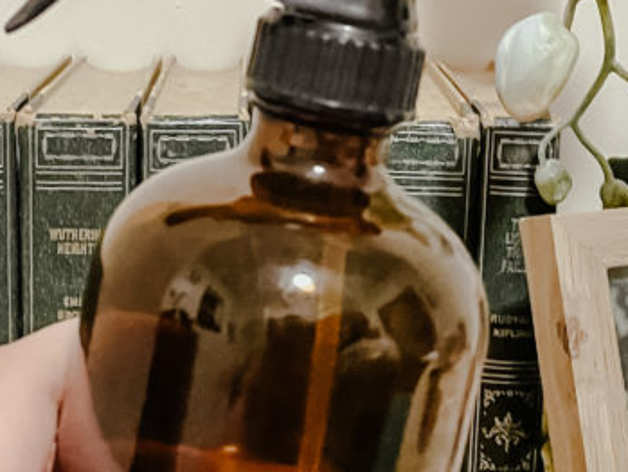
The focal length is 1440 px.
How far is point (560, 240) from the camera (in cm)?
35.7
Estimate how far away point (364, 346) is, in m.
0.27
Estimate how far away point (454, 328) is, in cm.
27.8
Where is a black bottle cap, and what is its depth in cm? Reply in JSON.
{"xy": [333, 69], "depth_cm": 26.1}
